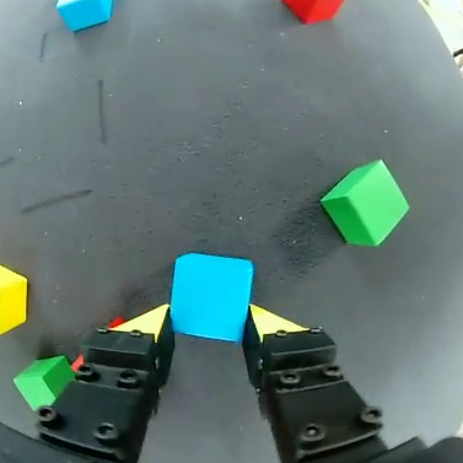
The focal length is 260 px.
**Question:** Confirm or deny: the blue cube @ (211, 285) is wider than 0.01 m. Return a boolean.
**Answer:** True

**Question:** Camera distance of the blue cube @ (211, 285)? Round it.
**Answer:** Estimated at 0.10 m.

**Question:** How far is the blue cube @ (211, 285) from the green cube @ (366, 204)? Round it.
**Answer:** It's about 0.08 m.

